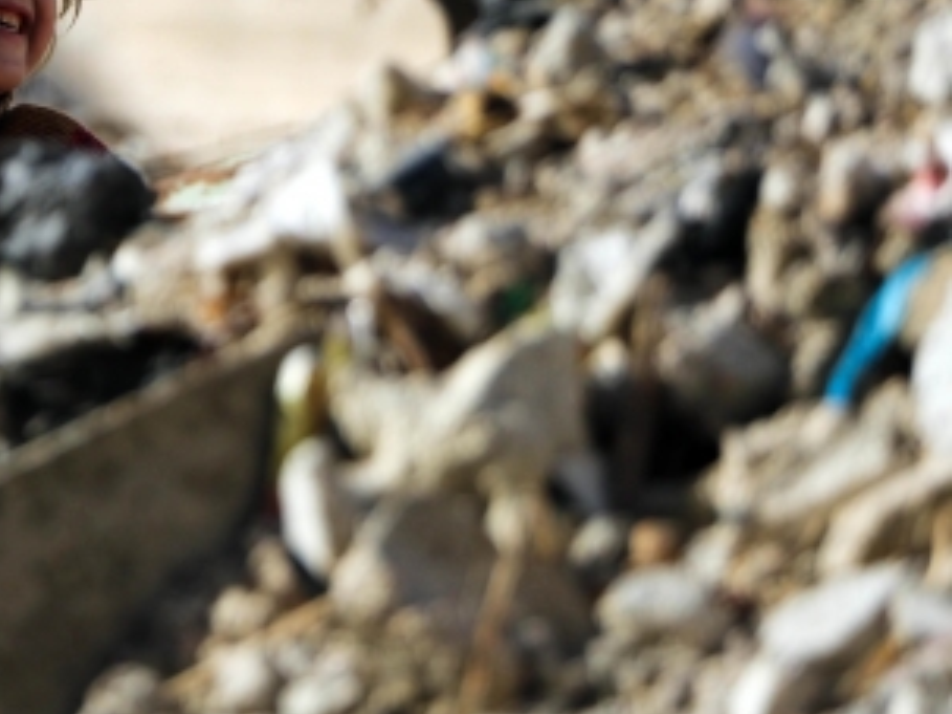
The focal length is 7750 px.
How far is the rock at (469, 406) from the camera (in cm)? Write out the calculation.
Edges: (392, 488), (574, 340)
Actual span ≈ 11.9 cm
Span in pixels = √((574 − 392)² + (488 − 340)²) = 235 px
Depth = focal length × actual span / span in pixels = 7750 × 11.9 / 235 = 392.4 cm
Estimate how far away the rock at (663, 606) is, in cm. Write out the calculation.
Edges: (596, 609), (731, 613)
Actual span ≈ 6.9 cm
Span in pixels = √((731 − 596)² + (613 − 609)²) = 135 px
Depth = focal length × actual span / span in pixels = 7750 × 6.9 / 135 = 396.1 cm
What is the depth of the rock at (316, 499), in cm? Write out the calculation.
Edges: (292, 447), (333, 568)
Actual span ≈ 6.5 cm
Span in pixels = √((333 − 292)² + (568 − 447)²) = 128 px
Depth = focal length × actual span / span in pixels = 7750 × 6.5 / 128 = 393.6 cm
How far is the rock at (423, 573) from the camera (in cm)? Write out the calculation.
Edges: (333, 568), (492, 568)
Actual span ≈ 8.0 cm
Span in pixels = 492 − 333 = 159 px
Depth = focal length × actual span / span in pixels = 7750 × 8.0 / 159 = 389.9 cm
